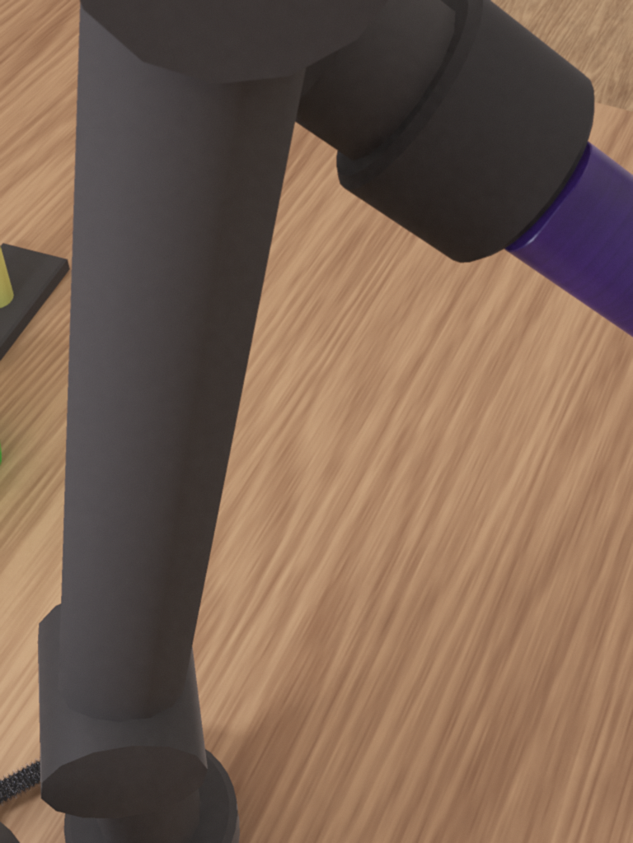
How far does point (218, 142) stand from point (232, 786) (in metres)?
0.435

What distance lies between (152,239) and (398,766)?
0.450 meters

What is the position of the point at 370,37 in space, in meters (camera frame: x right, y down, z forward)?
(0.015, -0.107, 0.309)

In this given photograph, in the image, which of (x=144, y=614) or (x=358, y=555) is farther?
(x=358, y=555)

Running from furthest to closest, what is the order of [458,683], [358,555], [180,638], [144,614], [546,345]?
[546,345] > [358,555] > [458,683] > [180,638] > [144,614]

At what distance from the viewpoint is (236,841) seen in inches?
23.44

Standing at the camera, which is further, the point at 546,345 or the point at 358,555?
the point at 546,345

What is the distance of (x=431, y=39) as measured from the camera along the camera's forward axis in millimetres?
316

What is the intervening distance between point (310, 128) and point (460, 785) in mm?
429

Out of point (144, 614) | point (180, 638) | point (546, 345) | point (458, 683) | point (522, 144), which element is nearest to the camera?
point (522, 144)

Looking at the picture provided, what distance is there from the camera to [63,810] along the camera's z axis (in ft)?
1.567

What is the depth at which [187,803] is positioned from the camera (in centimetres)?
55.1

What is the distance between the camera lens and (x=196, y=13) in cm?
21.6

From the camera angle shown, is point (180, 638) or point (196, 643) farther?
point (196, 643)

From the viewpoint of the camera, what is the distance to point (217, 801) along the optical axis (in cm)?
59.2

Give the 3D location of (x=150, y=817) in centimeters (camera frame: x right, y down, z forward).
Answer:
(-7.9, 18.8, 52.8)

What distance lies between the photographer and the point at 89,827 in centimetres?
58.2

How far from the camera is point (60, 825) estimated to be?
2.028 feet

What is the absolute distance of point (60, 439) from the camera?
31.55 inches

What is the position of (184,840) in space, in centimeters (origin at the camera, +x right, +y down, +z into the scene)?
(-6.8, 21.4, 57.0)

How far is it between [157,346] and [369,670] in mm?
427

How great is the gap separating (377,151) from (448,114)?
0.025 m

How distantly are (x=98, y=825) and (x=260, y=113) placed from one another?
0.446m
